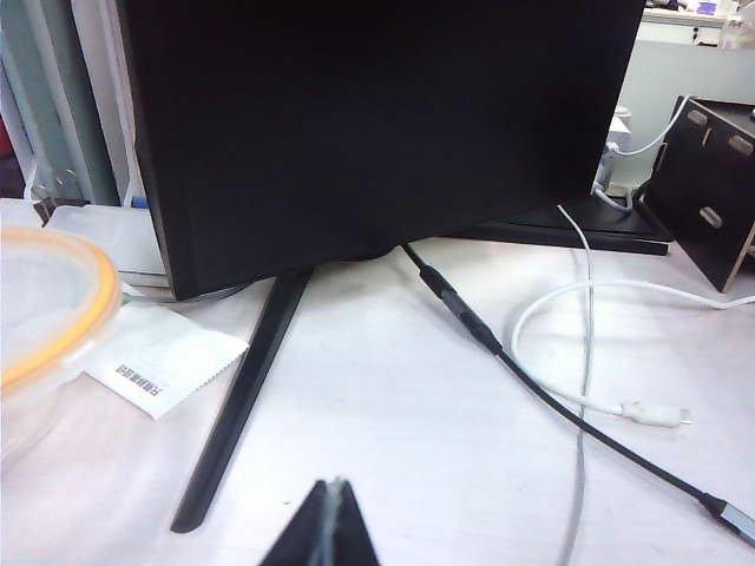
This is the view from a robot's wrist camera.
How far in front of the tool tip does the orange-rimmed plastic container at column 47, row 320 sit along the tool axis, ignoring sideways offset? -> About 138 mm
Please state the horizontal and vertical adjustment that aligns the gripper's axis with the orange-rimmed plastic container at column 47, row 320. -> Left 145 mm, down 52 mm
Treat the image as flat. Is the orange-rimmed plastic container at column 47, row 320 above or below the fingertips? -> Above
